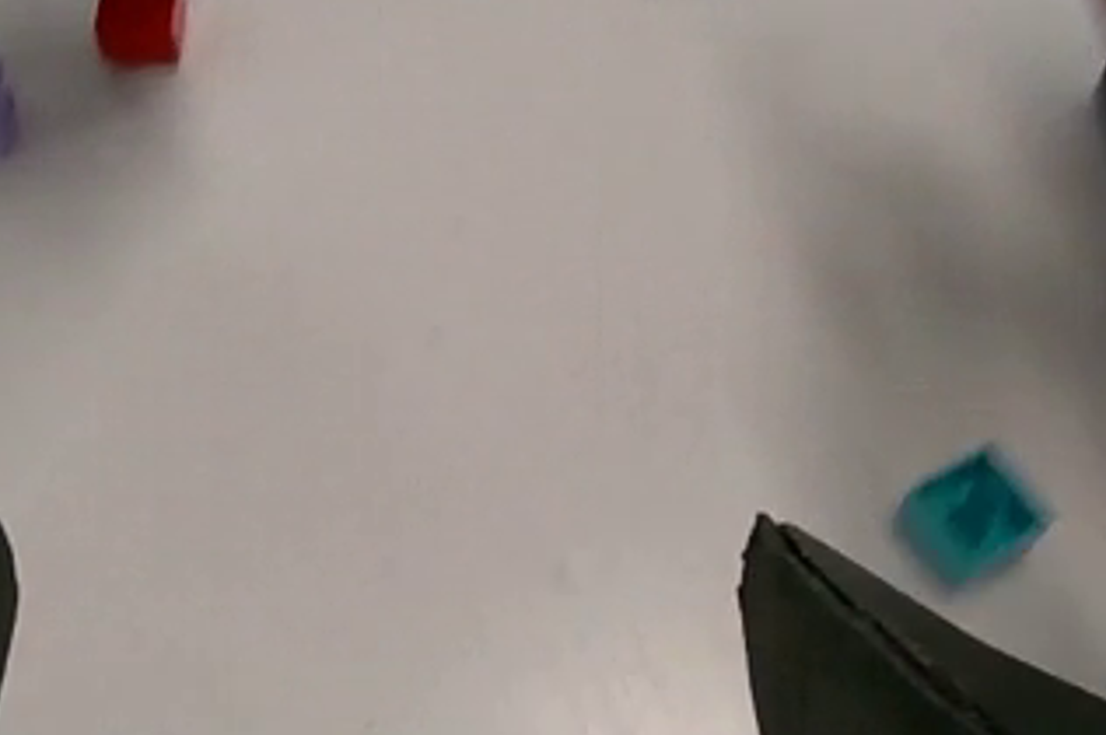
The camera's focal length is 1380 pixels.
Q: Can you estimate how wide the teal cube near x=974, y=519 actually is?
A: about 4 cm
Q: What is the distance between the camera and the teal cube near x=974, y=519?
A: about 43 cm
